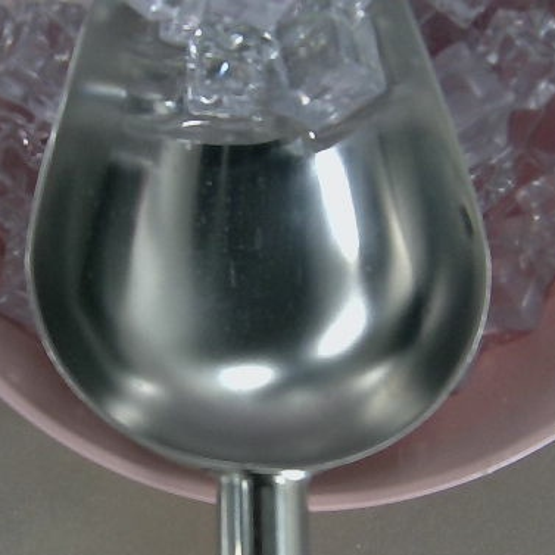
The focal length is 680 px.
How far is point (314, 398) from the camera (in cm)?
14.4
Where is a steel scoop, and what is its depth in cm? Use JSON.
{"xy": [259, 280], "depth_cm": 15.3}
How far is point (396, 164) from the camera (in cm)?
16.0
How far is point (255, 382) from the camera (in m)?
0.146
